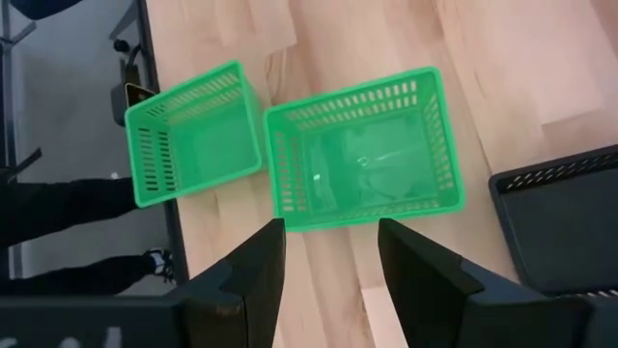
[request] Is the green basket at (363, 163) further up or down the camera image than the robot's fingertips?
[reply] Up.
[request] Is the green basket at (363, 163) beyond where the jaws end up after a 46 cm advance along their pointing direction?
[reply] No.
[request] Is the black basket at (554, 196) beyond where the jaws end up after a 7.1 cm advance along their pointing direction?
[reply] Yes.
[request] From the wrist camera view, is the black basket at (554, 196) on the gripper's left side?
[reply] No.
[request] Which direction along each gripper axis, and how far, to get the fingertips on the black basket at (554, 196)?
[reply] Right by 8 in; down by 2 in; forward by 5 in.
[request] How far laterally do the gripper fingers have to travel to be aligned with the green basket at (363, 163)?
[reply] Right by 2 in.
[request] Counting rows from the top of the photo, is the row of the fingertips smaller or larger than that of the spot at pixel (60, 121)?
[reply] Larger.
